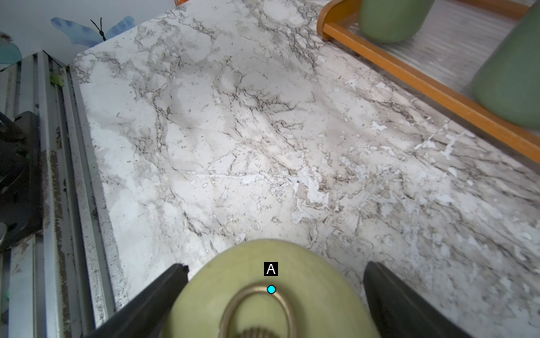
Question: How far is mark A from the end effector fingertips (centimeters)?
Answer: 3.7

